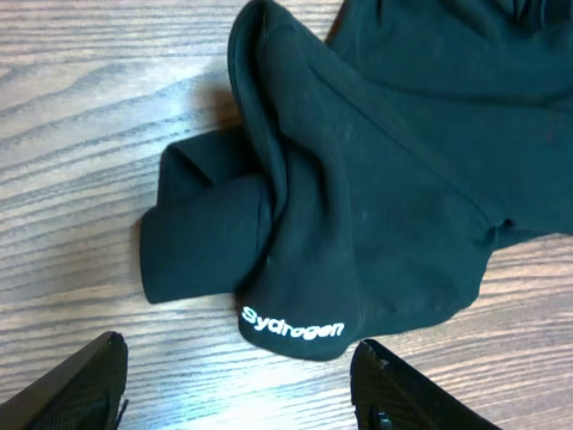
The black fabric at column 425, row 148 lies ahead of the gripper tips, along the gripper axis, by 14 cm.
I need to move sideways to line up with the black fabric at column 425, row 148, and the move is 10 cm right.
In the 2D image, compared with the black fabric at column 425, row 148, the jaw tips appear lower.
